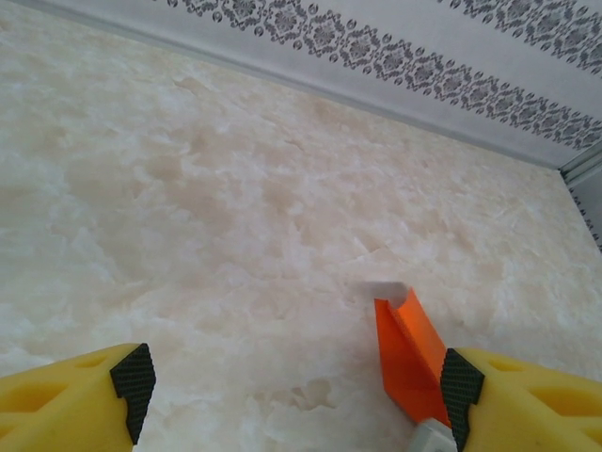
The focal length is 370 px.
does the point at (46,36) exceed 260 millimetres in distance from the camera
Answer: Yes
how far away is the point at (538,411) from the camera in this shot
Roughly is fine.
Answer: 6 centimetres
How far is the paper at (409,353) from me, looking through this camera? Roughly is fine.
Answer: 38 centimetres
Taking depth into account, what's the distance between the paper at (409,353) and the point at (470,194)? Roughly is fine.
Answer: 33 centimetres
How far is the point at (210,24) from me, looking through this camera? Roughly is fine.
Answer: 51 centimetres
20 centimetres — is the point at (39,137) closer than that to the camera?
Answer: No
